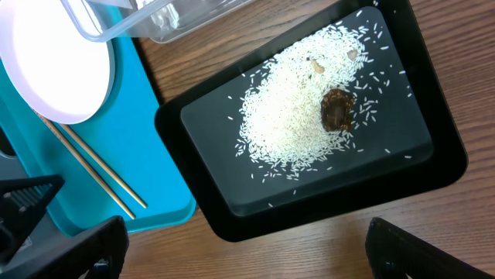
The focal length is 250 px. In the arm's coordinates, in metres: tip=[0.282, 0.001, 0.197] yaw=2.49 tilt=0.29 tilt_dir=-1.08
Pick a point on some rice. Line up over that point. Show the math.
Rice: pixel (294, 125)
Spot straight below the gripper: (294, 117)
Gap right in the image ≈ 0.001 m
Gap up in the image ≈ -0.009 m
Image right, in the arm's axes = (cos(yaw), sin(yaw)) = (cos(2.49), sin(2.49)) = (-0.795, 0.606)
Image up, in the arm's axes = (-sin(yaw), cos(yaw)) = (-0.606, -0.795)
Move = gap right × image right + gap up × image up = 0.001 × (-0.795, 0.606) + (-0.009) × (-0.606, -0.795) = (0.005, 0.008) m
Target = tip + move = (0.282, 0.001) + (0.005, 0.008) = (0.287, 0.009) m
Length of the move = √(0.005² + 0.008²) = 0.009 m
Lined up to begin with (within 0.02 m)? 0.009 < 0.02, so yes
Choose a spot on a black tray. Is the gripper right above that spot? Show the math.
Black tray: pixel (225, 190)
Spot straight below the gripper: (294, 117)
Gap right in the image ≈ -0.084 m
Gap up in the image ≈ -0.104 m
Image right, in the arm's axes = (cos(yaw), sin(yaw)) = (cos(2.49), sin(2.49)) = (-0.795, 0.606)
Image up, in the arm's axes = (-sin(yaw), cos(yaw)) = (-0.606, -0.795)
Move = gap right × image right + gap up × image up = -0.084 × (-0.795, 0.606) + (-0.104) × (-0.606, -0.795) = (0.130, 0.032) m
Target = tip + move = (0.282, 0.001) + (0.130, 0.032) = (0.412, 0.033) m
Length of the move = √(0.130² + 0.032²) = 0.134 m
Lined up (within 0.02 m)? 0.134 ≥ 0.02, so no
